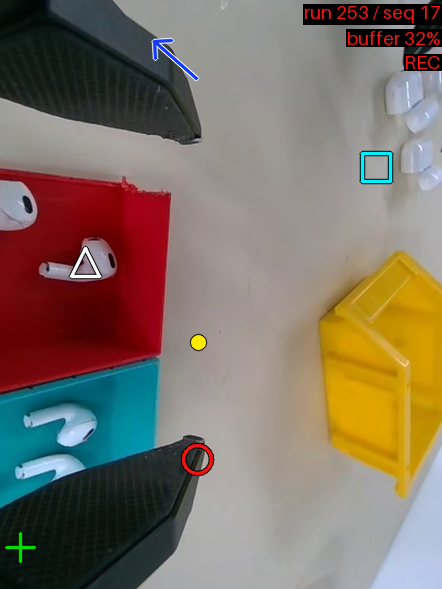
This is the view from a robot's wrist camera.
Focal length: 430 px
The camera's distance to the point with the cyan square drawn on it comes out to 42 cm.
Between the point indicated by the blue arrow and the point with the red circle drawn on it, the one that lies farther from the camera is the point with the red circle drawn on it.
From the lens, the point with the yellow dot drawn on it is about 28 cm away.
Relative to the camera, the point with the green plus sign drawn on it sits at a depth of 7 cm.
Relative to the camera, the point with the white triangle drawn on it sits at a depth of 19 cm.
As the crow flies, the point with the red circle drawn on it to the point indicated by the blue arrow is 8 cm.
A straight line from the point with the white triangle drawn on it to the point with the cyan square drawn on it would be 33 cm long.
